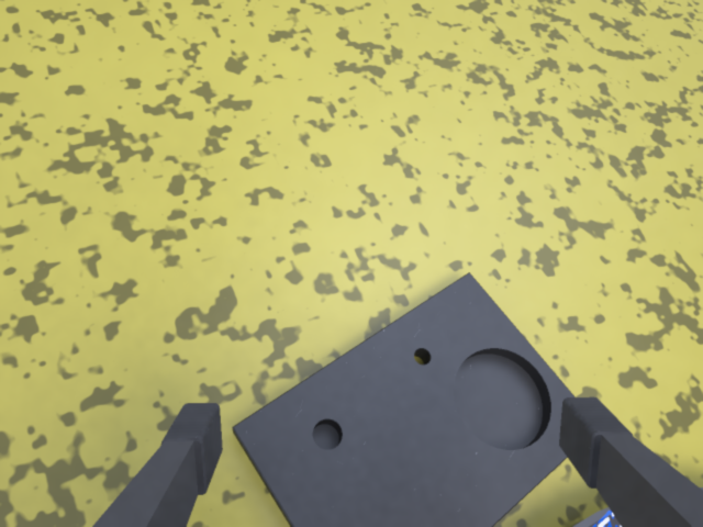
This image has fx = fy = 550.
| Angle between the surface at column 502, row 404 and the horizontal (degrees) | 0 |
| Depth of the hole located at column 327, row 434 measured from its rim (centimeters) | 1.0 |
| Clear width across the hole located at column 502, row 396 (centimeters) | 4.2 |
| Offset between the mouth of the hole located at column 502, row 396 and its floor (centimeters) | 0.8 |
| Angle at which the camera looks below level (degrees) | 61 |
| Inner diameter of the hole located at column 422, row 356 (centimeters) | 0.7 |
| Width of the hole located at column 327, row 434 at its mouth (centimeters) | 1.1 |
